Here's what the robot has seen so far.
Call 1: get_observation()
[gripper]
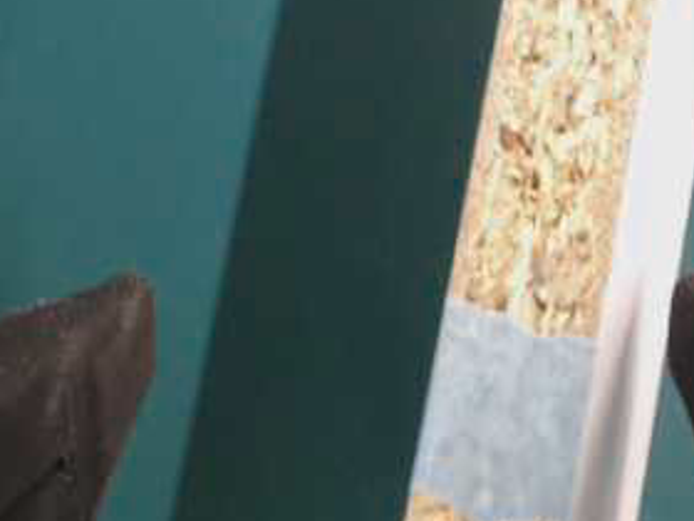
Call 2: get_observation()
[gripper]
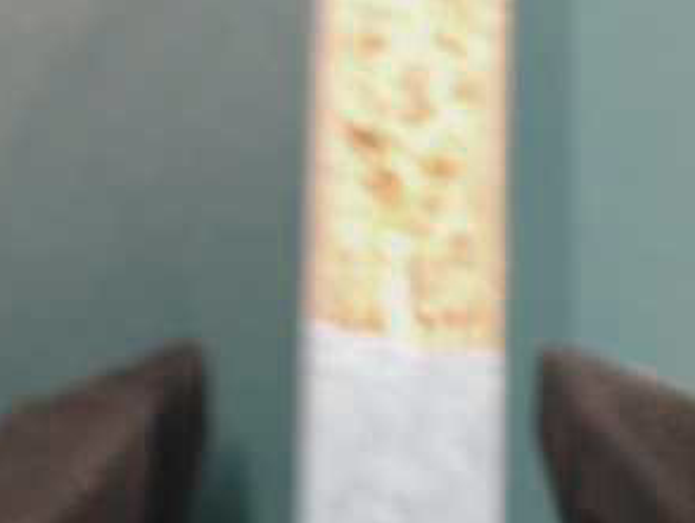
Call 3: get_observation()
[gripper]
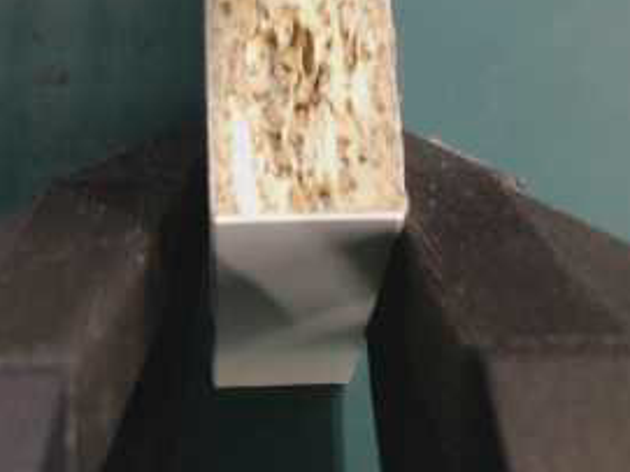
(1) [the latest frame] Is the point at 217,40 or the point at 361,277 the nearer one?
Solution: The point at 217,40
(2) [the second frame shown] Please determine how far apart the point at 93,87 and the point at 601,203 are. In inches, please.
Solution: Approximately 2.8 inches
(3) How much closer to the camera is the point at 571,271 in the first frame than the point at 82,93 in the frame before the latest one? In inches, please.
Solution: 2.4 inches
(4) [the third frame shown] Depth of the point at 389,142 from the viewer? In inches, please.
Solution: Approximately 5.6 inches
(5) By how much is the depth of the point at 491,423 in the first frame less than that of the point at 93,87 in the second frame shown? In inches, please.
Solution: 2.5 inches
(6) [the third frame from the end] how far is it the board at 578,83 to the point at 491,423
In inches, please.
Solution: Approximately 1.2 inches
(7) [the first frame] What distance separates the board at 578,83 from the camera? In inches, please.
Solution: Approximately 5.6 inches
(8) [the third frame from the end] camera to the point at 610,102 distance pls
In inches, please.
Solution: Approximately 5.5 inches
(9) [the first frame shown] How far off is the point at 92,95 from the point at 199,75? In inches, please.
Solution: Approximately 0.6 inches
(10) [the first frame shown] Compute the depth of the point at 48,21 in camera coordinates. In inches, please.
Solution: Approximately 8.4 inches
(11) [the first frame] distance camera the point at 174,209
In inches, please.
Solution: Approximately 8.1 inches
